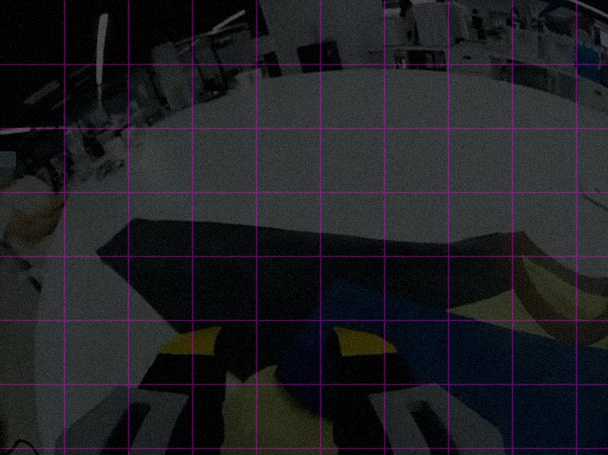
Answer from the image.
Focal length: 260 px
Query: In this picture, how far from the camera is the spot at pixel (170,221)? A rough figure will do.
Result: From the viewpoint of this photo, the spot at pixel (170,221) is 31 cm away.
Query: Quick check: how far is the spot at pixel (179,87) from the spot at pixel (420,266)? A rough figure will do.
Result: Between the spot at pixel (179,87) and the spot at pixel (420,266), the distance is 645 cm.
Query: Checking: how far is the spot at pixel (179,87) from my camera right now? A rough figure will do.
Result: From the viewpoint of this photo, the spot at pixel (179,87) is 490 cm away.
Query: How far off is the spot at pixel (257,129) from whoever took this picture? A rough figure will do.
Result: In camera coordinates, the spot at pixel (257,129) has a depth of 52 cm.
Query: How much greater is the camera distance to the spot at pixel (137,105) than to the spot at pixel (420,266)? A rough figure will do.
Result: The distance from the camera to the spot at pixel (137,105) minus the distance to the spot at pixel (420,266) comes out to 423 cm.
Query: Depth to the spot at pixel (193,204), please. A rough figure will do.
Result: Relative to the camera, the spot at pixel (193,204) sits at a depth of 33 cm.
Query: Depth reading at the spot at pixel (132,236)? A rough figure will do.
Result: In this image, the depth of the spot at pixel (132,236) is roughly 30 cm.
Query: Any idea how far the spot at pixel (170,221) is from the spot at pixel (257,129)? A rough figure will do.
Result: The spot at pixel (170,221) and the spot at pixel (257,129) are 30 cm apart.
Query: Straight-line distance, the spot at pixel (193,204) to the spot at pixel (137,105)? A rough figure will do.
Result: The straight-line distance between the spot at pixel (193,204) and the spot at pixel (137,105) is 598 cm.
